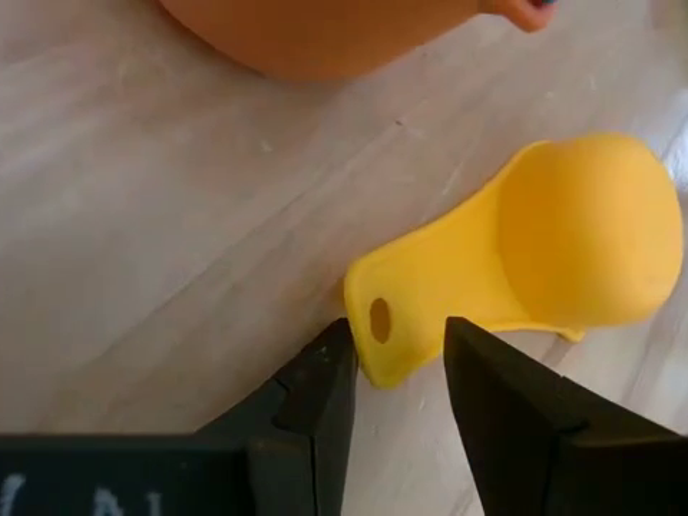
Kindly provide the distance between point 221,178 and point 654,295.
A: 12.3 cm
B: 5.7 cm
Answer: A: 12.3 cm
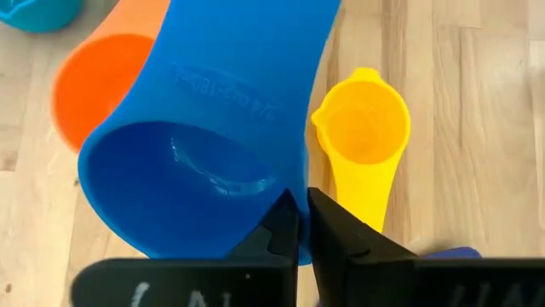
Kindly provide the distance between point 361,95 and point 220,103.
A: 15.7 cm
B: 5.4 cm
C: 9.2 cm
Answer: A: 15.7 cm
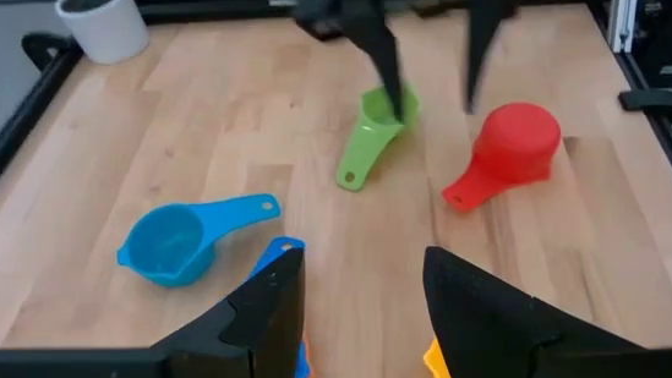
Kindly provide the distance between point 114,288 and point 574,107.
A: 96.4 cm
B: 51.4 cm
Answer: B: 51.4 cm
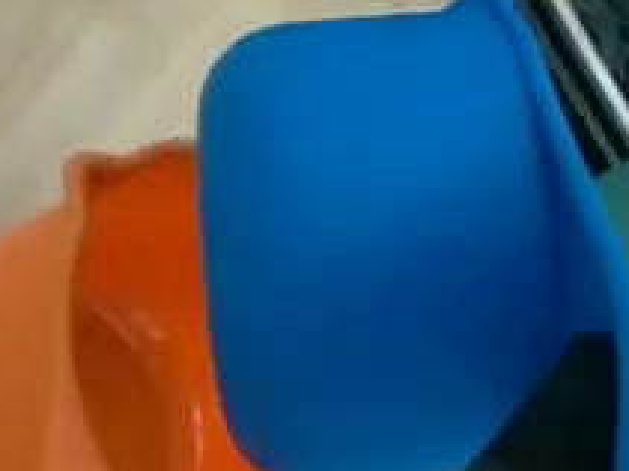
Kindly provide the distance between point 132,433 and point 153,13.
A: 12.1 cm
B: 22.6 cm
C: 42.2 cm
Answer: A: 12.1 cm
